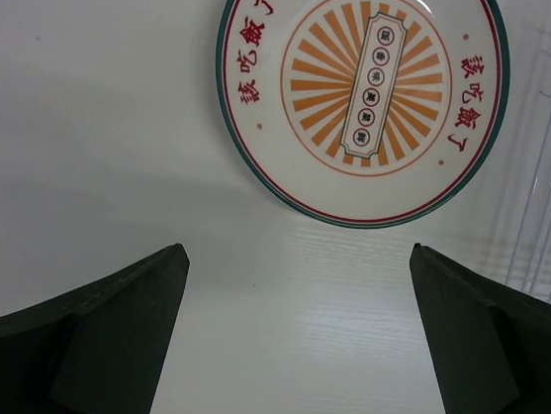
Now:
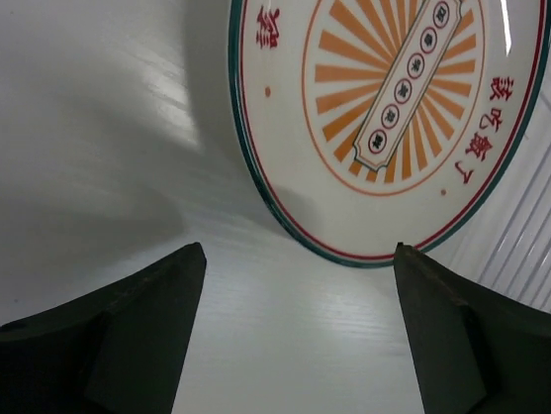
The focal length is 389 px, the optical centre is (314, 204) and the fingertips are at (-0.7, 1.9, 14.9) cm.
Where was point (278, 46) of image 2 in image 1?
[260, 99]
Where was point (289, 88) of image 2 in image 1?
[276, 120]
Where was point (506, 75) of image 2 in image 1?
[473, 55]
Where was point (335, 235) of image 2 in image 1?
[343, 209]
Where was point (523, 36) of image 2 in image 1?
[476, 20]
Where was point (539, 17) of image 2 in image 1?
[481, 2]
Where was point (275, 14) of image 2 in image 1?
[252, 83]
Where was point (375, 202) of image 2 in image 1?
[374, 181]
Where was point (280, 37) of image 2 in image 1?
[260, 93]
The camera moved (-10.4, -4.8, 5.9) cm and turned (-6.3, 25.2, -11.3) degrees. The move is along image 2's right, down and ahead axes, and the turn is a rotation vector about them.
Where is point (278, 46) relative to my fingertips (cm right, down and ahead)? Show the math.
Match in image 1: (260, 99)
Lens distortion: small
Corrected for the turn = (260, 99) rotated by (6.3, -25.2, 11.3) degrees = (88, -1)
Shift in x = 88 - 278 = -190 px
Pixels from centre = 88 - 314 = -226 px
Depth = (focal length · move right - pixels from centre · move ahead) / shift = (389 · (-10.4) - (-226) · 5.9) / (-190) = (-4045.6 - (-1333.4)) / (-190) = -2712.2 / (-190) = 14.3 cm
Right of the camera = (x - centre x) · depth / focal length = (278 - 314) · 14.3 / 389 = -1.3 cm
Down from the camera = (y - centre y) · depth / focal length = (46 - 204) · 14.3 / 389 = -5.8 cm
Offset = (right, down, depth) - fingertips = (-1.3, -5.8, 14.3) - (-0.7, 1.9, 14.9) = (-0.6, -7.7, -0.6) cm
Would closing now pinch that exact spot? no
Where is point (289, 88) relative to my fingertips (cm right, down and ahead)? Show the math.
Match in image 1: (276, 120)
Lens distortion: small
Corrected for the turn = (276, 120) rotated by (6.3, -25.2, 11.3) degrees = (105, 31)
Shift in x = 105 - 289 = -184 px
Pixels from centre = 105 - 314 = -209 px
Depth = (focal length · move right - pixels from centre · move ahead) / shift = (389 · (-10.4) - (-209) · 5.9) / (-184) = (-4045.6 - (-1233.1)) / (-184) = -2812.5 / (-184) = 15.3 cm
Right of the camera = (x - centre x) · depth / focal length = (289 - 314) · 15.3 / 389 = -1.0 cm
Down from the camera = (y - centre y) · depth / focal length = (88 - 204) · 15.3 / 389 = -4.6 cm
Offset = (right, down, depth) - fingertips = (-1.0, -4.6, 15.3) - (-0.7, 1.9, 14.9) = (-0.3, -6.5, 0.4) cm
Would closing now pinch that exact spot? no
